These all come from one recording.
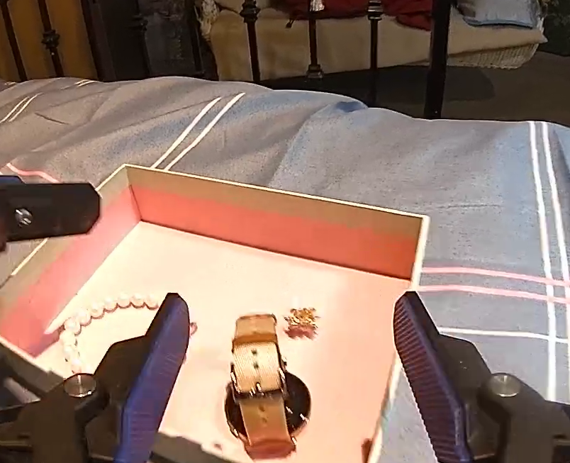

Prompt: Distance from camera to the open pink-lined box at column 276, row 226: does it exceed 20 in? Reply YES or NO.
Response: NO.

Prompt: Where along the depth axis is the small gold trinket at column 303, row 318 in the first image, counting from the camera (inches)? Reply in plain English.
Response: 9.1 in.

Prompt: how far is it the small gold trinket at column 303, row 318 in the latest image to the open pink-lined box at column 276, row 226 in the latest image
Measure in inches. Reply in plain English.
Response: Approximately 2.4 in.

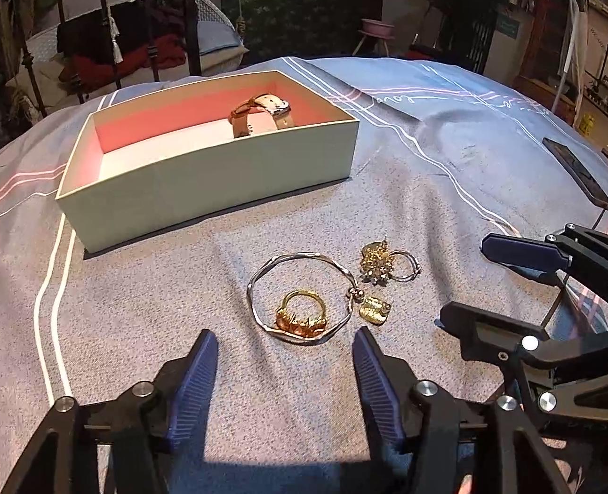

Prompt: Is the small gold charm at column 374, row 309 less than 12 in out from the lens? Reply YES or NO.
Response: YES.

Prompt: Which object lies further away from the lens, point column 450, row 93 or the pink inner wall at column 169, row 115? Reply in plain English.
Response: Probably point column 450, row 93.

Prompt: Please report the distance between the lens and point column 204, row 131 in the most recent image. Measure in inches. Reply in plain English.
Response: About 10.2 in from the camera.

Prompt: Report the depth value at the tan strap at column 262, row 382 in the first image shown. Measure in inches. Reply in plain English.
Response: I'd say 6.0 in.

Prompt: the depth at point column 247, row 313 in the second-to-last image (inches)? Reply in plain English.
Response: That's 9.6 in.

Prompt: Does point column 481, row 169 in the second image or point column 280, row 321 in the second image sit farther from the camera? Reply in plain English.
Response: Probably point column 481, row 169 in the second image.

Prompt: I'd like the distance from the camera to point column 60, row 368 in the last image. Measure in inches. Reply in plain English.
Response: Looks like 3.7 in.

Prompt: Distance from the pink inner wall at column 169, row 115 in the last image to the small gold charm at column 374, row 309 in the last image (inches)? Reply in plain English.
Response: That's roughly 10.2 in.

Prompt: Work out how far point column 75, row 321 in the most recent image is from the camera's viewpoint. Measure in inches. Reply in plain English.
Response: About 4.5 in from the camera.

